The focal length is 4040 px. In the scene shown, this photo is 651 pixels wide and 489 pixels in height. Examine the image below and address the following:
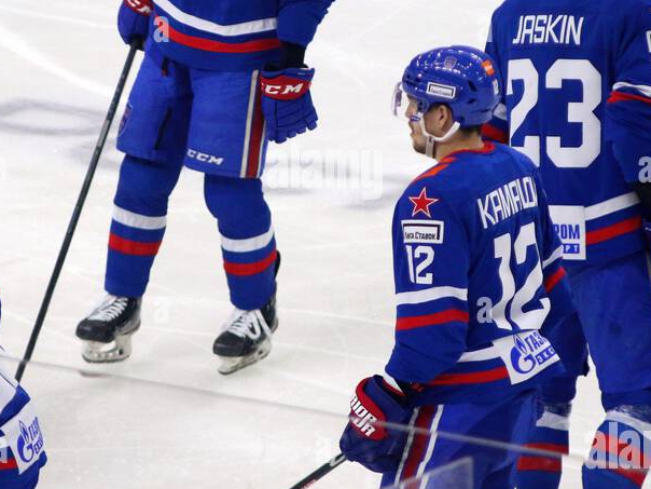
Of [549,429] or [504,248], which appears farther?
[549,429]

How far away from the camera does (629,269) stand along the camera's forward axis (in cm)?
870

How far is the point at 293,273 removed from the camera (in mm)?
11891

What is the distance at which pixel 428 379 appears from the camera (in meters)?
7.19

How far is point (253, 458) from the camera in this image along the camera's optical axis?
24.0 ft

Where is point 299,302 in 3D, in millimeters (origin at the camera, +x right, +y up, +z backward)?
(-75, -166, -11517)

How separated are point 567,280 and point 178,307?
9.52 feet

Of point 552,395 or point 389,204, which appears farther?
point 389,204

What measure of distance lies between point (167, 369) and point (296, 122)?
76 cm

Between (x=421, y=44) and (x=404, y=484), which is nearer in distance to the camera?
(x=404, y=484)

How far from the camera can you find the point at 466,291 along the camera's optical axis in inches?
283

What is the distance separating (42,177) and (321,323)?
2063 millimetres

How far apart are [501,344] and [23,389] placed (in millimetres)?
871

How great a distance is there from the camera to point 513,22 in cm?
872

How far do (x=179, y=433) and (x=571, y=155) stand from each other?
178 cm

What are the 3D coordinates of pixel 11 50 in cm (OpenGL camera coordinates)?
(-119, 73, -1531)

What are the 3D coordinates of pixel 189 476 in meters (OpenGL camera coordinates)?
(-0.25, -0.43, -7.51)

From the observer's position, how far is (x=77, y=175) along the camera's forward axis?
13155 mm

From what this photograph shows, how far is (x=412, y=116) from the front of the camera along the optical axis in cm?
748

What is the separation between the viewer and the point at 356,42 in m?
15.5

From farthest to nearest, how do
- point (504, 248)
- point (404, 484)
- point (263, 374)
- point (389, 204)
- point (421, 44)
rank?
point (421, 44)
point (389, 204)
point (263, 374)
point (504, 248)
point (404, 484)

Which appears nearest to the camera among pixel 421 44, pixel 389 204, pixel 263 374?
pixel 263 374

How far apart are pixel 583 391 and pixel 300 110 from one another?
1.04m
